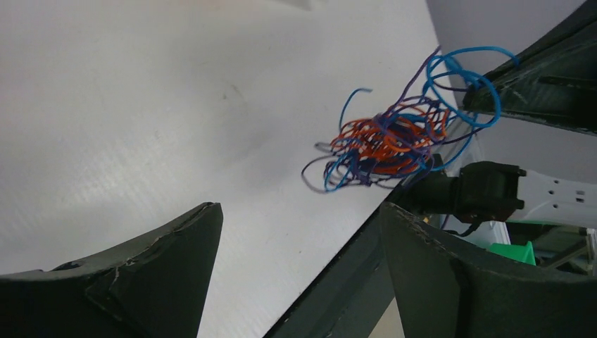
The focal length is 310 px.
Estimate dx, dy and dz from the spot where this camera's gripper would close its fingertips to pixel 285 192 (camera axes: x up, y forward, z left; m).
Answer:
(-0.004, 0.191, 0.018)

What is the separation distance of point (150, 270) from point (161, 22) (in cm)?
25.0

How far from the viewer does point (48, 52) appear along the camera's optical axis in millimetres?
210

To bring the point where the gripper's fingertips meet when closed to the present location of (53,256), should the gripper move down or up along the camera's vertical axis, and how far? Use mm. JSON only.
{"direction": "down", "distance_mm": 40}

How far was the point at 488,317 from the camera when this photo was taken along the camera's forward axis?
0.061 meters

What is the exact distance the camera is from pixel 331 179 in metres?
0.387

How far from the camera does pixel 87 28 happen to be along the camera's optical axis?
0.225 metres

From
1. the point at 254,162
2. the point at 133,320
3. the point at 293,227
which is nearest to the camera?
the point at 133,320

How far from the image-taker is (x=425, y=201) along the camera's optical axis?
1.651 ft

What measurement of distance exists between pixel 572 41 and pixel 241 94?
9.96 inches

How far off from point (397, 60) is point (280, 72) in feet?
0.818

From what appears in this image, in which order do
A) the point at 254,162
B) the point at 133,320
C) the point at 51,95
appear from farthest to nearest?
the point at 254,162, the point at 51,95, the point at 133,320

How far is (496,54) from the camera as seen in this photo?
605 mm

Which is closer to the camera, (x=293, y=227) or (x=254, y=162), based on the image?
(x=254, y=162)

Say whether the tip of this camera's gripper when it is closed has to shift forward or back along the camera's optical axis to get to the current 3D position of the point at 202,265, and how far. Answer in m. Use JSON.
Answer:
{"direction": "back", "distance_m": 0.028}

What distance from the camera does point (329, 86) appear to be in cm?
39.3

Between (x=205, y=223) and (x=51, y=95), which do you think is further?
(x=51, y=95)

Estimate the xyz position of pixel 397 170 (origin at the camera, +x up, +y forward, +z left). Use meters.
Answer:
(0.001, 0.210, -0.065)

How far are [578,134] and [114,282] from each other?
79.2 centimetres

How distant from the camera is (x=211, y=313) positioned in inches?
10.96

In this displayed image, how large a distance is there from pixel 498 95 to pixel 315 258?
0.857 feet

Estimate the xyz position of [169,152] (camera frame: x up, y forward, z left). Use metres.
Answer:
(0.017, 0.260, 0.114)

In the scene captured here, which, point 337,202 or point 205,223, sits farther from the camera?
point 337,202

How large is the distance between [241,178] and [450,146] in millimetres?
485

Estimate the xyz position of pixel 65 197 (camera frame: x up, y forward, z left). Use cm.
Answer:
(-1.8, 21.2, 16.7)

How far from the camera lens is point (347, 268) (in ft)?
1.322

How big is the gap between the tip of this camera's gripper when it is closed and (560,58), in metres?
0.156
